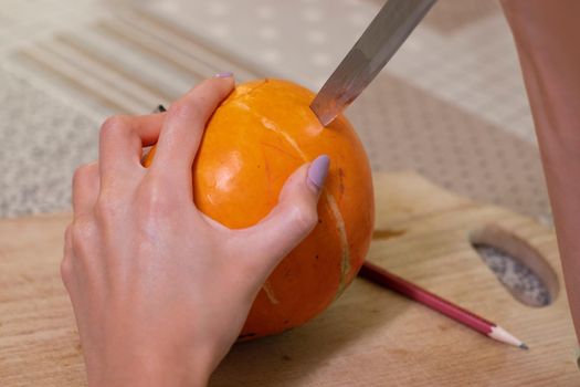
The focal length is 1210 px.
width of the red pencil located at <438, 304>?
7 mm.
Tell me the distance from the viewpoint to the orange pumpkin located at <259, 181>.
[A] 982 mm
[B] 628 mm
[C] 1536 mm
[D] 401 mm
B
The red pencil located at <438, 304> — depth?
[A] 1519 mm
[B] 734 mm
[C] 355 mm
B
